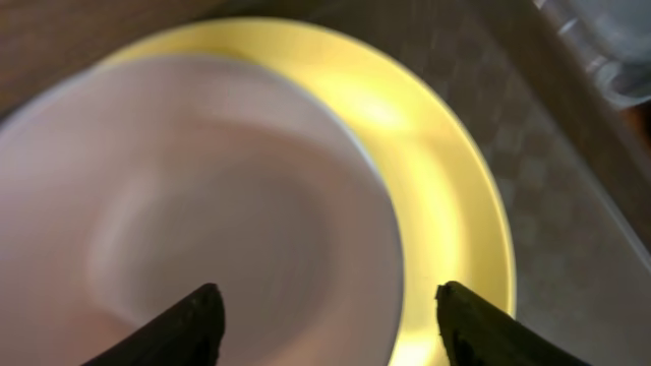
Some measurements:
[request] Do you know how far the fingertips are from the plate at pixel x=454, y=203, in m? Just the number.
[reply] 0.068
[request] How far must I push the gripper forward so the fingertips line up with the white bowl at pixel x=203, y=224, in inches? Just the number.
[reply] 1.7
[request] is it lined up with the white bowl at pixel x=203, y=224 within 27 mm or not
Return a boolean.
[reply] false
